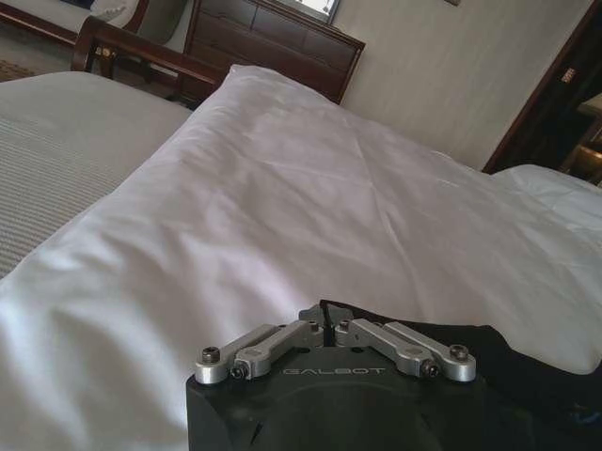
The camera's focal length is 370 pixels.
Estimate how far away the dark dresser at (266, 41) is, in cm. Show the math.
Physical span ≈ 115.1 cm
Edge pixels: (190, 22), (356, 65)
Span in pixels = √((356 - 190)² + (65 - 22)²) = 171 px
Depth = focal length × physical span / span in pixels = 370 × 115.1 / 171 = 249.0 cm
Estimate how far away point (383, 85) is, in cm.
310.6
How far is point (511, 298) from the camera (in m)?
0.448
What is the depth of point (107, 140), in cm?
78.8
